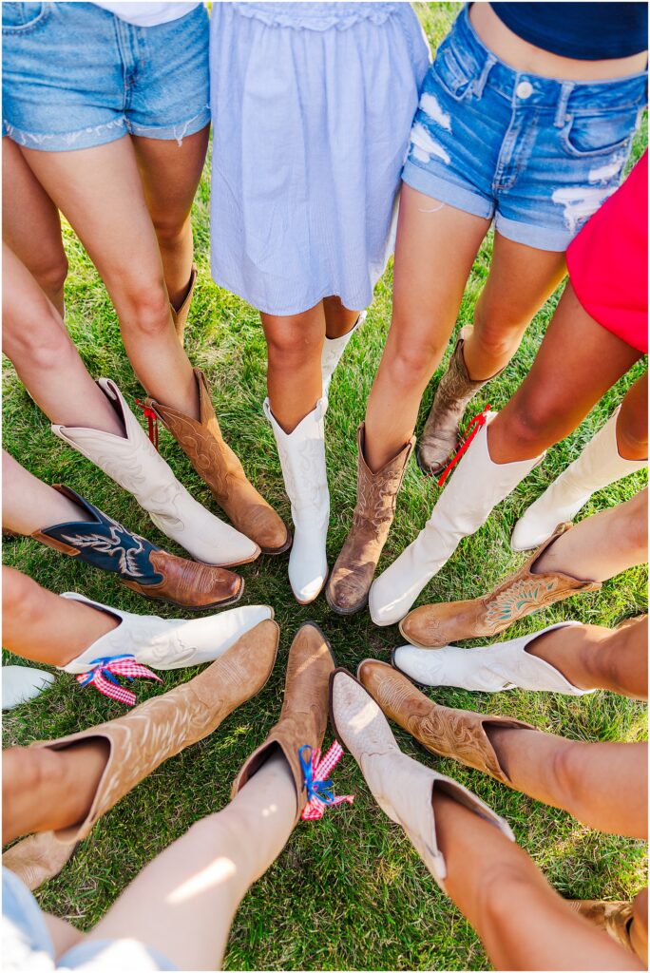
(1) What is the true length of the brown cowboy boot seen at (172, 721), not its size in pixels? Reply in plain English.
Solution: Somewhere around 14 inches.
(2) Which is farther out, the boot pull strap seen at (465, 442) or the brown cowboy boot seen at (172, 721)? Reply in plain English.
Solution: It would be the boot pull strap.
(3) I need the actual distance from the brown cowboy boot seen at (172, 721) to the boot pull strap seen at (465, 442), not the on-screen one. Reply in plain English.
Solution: ~24 inches
